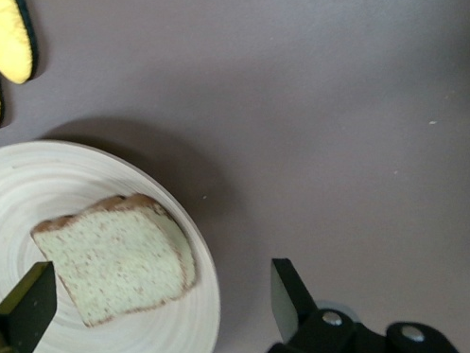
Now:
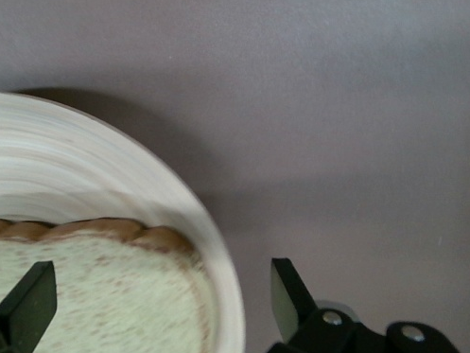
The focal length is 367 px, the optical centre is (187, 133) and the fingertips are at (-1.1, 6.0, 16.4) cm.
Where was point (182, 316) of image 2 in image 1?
[161, 248]
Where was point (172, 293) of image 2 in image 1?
[148, 235]
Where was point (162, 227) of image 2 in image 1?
[133, 195]
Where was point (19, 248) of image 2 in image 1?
[56, 233]
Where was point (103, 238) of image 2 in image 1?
[97, 211]
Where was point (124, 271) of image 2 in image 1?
[117, 229]
